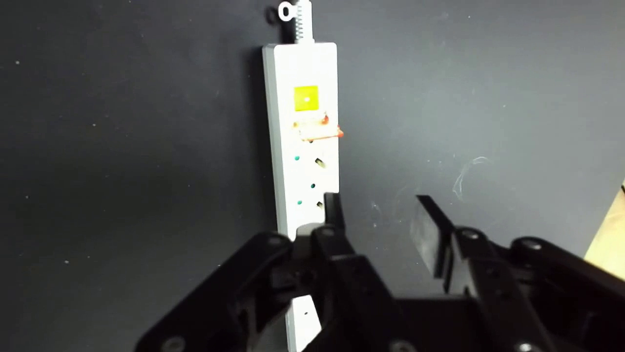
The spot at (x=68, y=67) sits twenty-five centimetres from the camera.
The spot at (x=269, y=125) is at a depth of thirty centimetres.
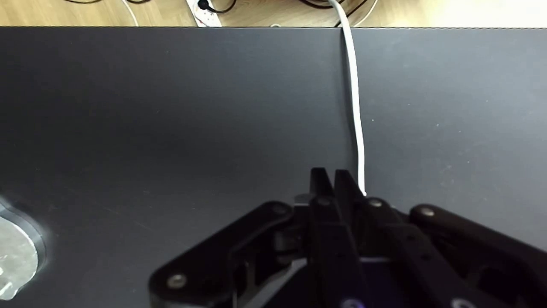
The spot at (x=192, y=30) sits forty-four centimetres from the camera.
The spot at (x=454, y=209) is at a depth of fifty-two centimetres.
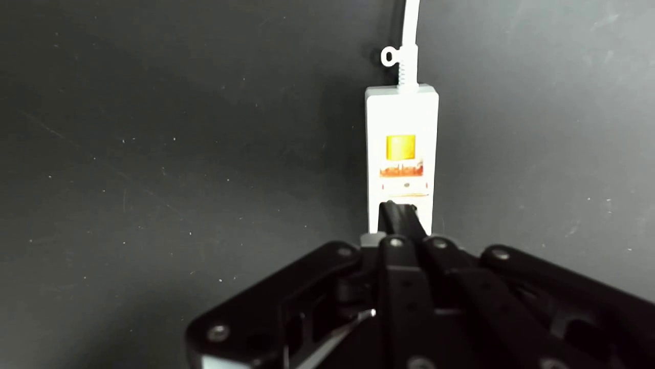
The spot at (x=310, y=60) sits twenty-nine centimetres from the camera.
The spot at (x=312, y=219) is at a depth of thirty-five centimetres.
